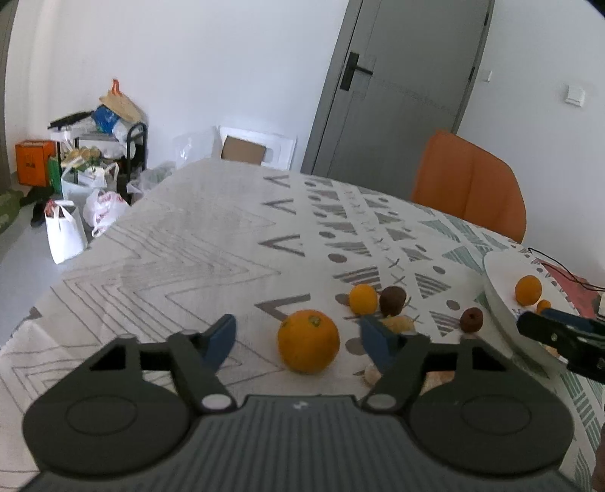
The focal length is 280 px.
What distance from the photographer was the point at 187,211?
0.281 metres

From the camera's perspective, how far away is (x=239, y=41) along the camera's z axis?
1.208 m

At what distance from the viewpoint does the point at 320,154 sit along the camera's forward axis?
1598 millimetres

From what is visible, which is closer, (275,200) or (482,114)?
(275,200)

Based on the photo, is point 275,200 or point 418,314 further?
point 275,200

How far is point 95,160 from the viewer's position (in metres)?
1.246

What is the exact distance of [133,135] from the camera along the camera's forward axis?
4.343ft

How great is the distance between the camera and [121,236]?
0.721ft

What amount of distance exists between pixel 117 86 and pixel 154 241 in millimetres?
1738

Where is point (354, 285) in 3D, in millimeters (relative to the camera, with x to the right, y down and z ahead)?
(48, 29, 245)

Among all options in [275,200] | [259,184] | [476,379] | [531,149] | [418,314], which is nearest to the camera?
[476,379]

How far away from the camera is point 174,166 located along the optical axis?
143.9cm

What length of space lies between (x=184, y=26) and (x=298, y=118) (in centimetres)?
91.7

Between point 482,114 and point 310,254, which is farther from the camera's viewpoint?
point 482,114

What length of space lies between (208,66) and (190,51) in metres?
0.157

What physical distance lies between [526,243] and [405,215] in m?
0.959

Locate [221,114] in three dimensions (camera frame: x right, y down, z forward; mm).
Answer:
(-458, -806, 1449)

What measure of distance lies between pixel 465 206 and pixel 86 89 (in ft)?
7.218

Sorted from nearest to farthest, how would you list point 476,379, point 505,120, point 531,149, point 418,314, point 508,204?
point 476,379, point 418,314, point 508,204, point 531,149, point 505,120

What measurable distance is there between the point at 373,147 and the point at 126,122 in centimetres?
147.0

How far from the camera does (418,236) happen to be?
1.198ft

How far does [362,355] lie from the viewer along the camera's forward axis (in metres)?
0.187

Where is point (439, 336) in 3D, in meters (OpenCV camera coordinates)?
(0.123, 0.074, 0.220)
